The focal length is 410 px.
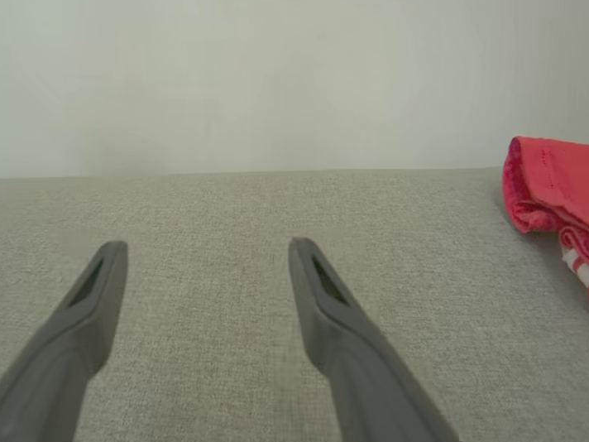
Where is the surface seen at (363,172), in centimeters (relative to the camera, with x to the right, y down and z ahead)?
(5.8, -4.1, 36.4)

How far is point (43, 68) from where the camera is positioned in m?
0.466

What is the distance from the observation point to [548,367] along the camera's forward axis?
0.183m

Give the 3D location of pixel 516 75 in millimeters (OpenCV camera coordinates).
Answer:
(238, -157, 487)

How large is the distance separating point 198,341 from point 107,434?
5.6cm

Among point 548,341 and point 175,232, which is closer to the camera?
point 548,341

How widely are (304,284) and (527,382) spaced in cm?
13.1

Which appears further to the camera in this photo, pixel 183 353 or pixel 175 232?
pixel 175 232

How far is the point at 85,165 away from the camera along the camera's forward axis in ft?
1.724

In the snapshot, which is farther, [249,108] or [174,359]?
[249,108]

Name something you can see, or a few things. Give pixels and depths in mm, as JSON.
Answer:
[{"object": "white wall", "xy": [221, 36], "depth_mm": 459}]

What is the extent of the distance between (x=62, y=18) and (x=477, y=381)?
20.95 inches

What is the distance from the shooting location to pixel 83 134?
0.506m

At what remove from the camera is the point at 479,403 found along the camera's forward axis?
0.166 m

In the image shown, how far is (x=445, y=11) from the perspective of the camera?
45.5 centimetres

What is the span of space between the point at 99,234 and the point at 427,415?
24.7 cm

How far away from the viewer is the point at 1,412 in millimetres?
54

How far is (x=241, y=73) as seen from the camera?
478 millimetres
